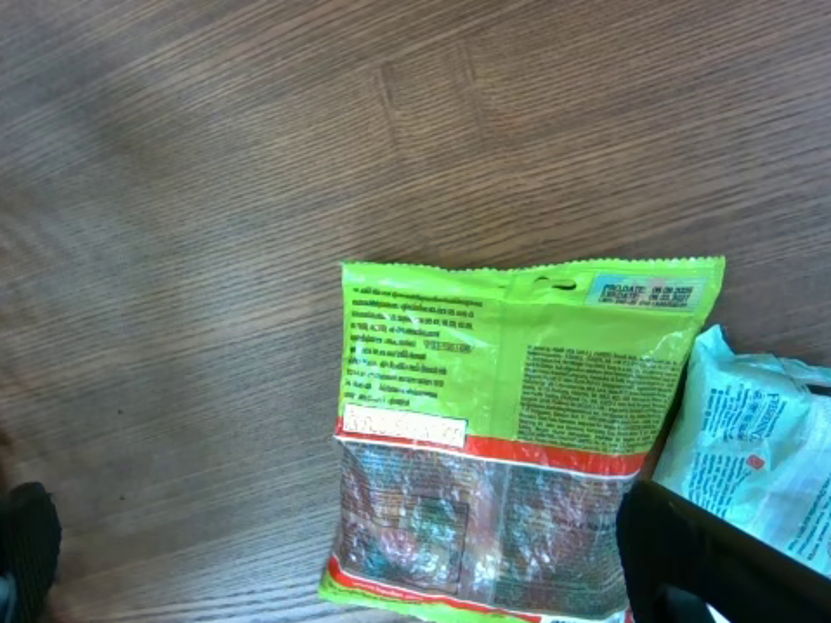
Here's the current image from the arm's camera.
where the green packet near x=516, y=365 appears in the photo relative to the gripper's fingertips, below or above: above
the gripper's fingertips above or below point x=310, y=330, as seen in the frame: below
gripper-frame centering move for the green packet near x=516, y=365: right by 7 centimetres, then down by 4 centimetres
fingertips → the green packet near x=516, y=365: 14 centimetres
